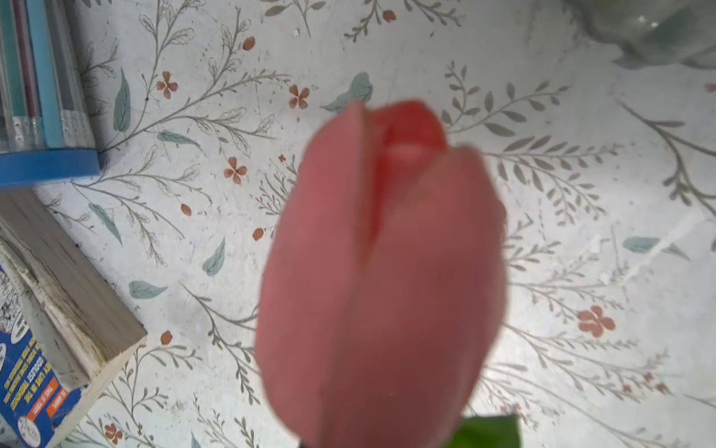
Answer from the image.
which of the spot at pixel (665, 72) and the spot at pixel (588, 409) does the camera see from farther away spot at pixel (588, 409)
depth from camera for the spot at pixel (631, 324)
(in centimeters) A rough figure will do. 17
Please verify whether the lens is less than 7 cm from the spot at pixel (642, 115). Write 1 for yes and 0 for no. 0
How far apart, point to point, are the spot at pixel (471, 89) and the spot at pixel (631, 324) in centimeters? A rough figure will do. 12
Let me know the depth of the spot at pixel (51, 94). (in centimeters) A rough figure will do. 20
Could you tell me how far apart the spot at pixel (588, 409) and the spot at pixel (186, 223) really are in centimeters? A rough figure will do. 23
